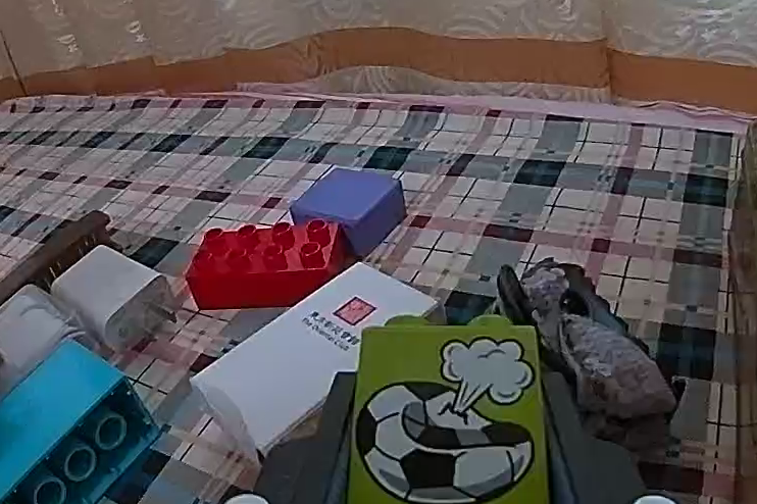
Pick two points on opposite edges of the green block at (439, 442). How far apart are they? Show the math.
Actual size: about 3.0 cm
Endpoints: (352, 442), (545, 442)
Size in pixels = 545 - 352 = 193 px
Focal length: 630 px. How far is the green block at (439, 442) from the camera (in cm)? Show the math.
Distance = focal length * actual size / size in pixels = 630 * 3.0 / 193 = 9.8 cm
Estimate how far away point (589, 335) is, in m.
0.179
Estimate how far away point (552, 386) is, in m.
0.108
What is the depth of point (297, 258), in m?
0.248
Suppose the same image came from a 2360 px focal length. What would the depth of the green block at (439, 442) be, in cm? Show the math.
Distance = focal length * actual size / size in pixels = 2360 * 3.0 / 193 = 36.7 cm
